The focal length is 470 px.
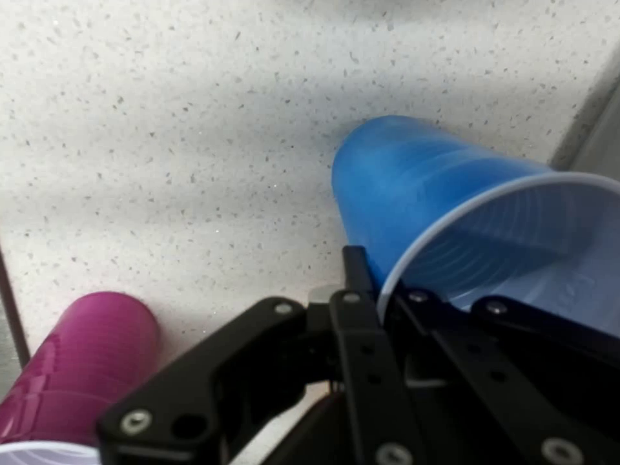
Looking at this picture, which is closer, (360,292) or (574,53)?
(360,292)

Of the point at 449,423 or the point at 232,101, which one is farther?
the point at 232,101

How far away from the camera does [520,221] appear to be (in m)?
0.19

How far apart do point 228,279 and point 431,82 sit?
0.16m

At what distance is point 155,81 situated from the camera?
0.726 ft

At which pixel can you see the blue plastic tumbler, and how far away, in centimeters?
(401, 174), 16.9 centimeters

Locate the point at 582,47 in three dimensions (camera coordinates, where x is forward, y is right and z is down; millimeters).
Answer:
(252, 140, -95)

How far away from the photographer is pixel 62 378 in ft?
0.65

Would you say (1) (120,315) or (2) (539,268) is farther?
(1) (120,315)

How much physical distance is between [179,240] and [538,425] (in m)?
0.22

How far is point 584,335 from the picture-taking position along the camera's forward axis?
0.379ft

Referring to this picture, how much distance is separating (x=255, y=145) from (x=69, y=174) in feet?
0.32

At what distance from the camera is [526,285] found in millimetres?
197

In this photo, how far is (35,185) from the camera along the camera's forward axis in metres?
0.23

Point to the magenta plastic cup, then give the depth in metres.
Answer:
(94, 345), 0.224 metres

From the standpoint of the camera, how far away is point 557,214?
0.18 m

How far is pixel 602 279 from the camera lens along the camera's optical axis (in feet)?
0.57

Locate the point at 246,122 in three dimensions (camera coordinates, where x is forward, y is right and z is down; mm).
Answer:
(239, -33, -56)

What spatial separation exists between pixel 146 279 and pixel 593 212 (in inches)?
8.72
